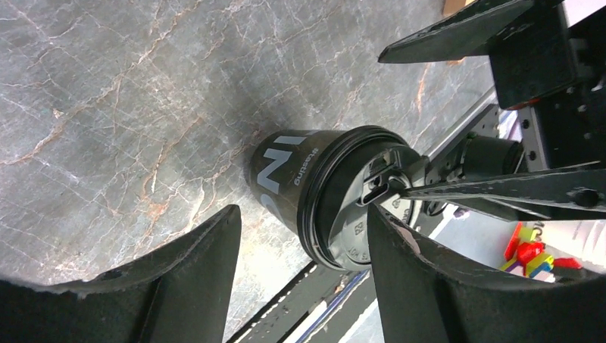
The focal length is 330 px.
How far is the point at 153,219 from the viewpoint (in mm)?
214

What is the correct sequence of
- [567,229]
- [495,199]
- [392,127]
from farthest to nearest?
[567,229]
[392,127]
[495,199]

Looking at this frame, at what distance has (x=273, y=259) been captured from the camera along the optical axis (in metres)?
0.287

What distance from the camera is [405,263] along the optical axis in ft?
0.295

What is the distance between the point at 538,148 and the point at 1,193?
293mm

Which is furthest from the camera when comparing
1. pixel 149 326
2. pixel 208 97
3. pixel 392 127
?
pixel 392 127

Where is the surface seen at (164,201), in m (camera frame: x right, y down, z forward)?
(-0.091, 0.019, 0.216)

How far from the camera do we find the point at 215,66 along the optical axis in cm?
21.8

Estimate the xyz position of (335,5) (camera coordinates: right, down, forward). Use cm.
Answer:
(2.7, -13.7, 26.8)

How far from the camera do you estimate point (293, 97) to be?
261mm

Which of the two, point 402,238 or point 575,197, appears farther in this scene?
point 575,197

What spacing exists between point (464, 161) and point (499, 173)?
1.87 inches

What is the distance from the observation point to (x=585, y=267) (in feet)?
2.564

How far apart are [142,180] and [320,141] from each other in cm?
11.4

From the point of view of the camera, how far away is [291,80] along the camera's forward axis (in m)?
0.257

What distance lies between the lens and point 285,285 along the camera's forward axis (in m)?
0.303

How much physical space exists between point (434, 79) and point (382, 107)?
97 millimetres

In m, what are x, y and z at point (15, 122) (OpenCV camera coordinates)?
(-0.142, -0.024, 0.162)

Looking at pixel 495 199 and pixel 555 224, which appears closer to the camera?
pixel 495 199

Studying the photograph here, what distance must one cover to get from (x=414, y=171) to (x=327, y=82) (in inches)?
5.02

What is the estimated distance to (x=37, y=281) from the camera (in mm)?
182

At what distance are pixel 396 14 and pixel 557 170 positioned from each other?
0.229 metres
